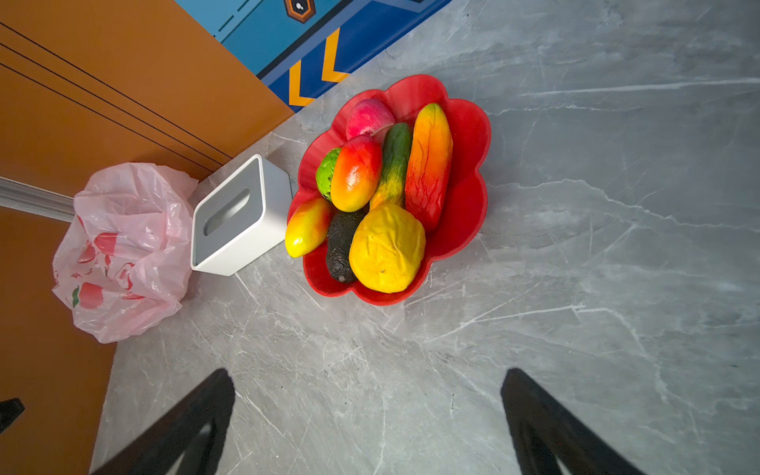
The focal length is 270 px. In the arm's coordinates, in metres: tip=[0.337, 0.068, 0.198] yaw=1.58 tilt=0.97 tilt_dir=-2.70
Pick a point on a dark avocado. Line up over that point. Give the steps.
Dark avocado: pixel (344, 225)
Where the gripper would land: (475, 356)
Error right in the image ≈ -0.111 m
Error up in the image ≈ 0.126 m
Image right, in the arm's axes = (cos(yaw), sin(yaw)) = (cos(1.58), sin(1.58)) = (-0.009, 1.000)
Image up, in the arm's axes = (-sin(yaw), cos(yaw)) = (-1.000, -0.009)
Move = error right × image right + error up × image up = -0.111 × (-0.009, 1.000) + 0.126 × (-1.000, -0.009) = (-0.125, -0.112) m
Target = tip + move = (0.337, 0.068) + (-0.125, -0.112) = (0.212, -0.044) m
Distance to move = √((-0.125)² + (-0.112)²) = 0.168 m
Lined up already (within 0.02 m)? 0.168 ≥ 0.02, so no
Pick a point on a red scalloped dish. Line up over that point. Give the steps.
Red scalloped dish: pixel (415, 91)
Where the gripper would land: (475, 356)
Error right in the image ≈ -0.019 m
Error up in the image ≈ 0.266 m
Image right, in the arm's axes = (cos(yaw), sin(yaw)) = (cos(1.58), sin(1.58)) = (-0.009, 1.000)
Image up, in the arm's axes = (-sin(yaw), cos(yaw)) = (-1.000, -0.009)
Move = error right × image right + error up × image up = -0.019 × (-0.009, 1.000) + 0.266 × (-1.000, -0.009) = (-0.266, -0.021) m
Target = tip + move = (0.337, 0.068) + (-0.266, -0.021) = (0.071, 0.047) m
Distance to move = √((-0.266)² + (-0.021)²) = 0.267 m
Lined up already (within 0.02 m)? 0.267 ≥ 0.02, so no
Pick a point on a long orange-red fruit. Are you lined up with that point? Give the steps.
Long orange-red fruit: pixel (428, 170)
Where the gripper would land: (475, 356)
Error right in the image ≈ -0.012 m
Error up in the image ≈ 0.160 m
Image right, in the arm's axes = (cos(yaw), sin(yaw)) = (cos(1.58), sin(1.58)) = (-0.009, 1.000)
Image up, in the arm's axes = (-sin(yaw), cos(yaw)) = (-1.000, -0.009)
Move = error right × image right + error up × image up = -0.012 × (-0.009, 1.000) + 0.160 × (-1.000, -0.009) = (-0.160, -0.013) m
Target = tip + move = (0.337, 0.068) + (-0.160, -0.013) = (0.177, 0.055) m
Distance to move = √((-0.160)² + (-0.013)²) = 0.161 m
Lined up (within 0.02 m)? 0.161 ≥ 0.02, so no
